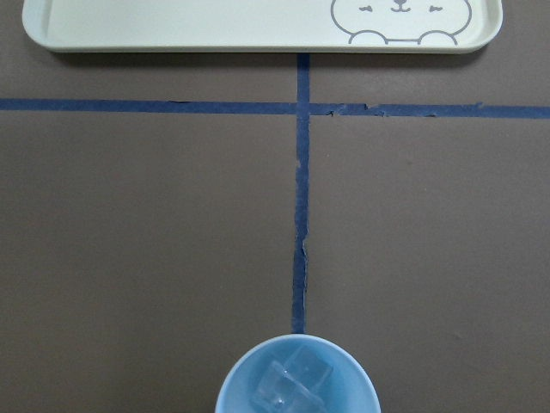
I want the one farther from the camera, point <443, 389> or point <43, 160>. Answer: Point <43, 160> sits farther back.
At what distance from the camera does point <476, 40> appear in cm? Answer: Close to 31.3 cm.
distance camera point <506, 160>
[cm] Answer: Its depth is about 29.4 cm.
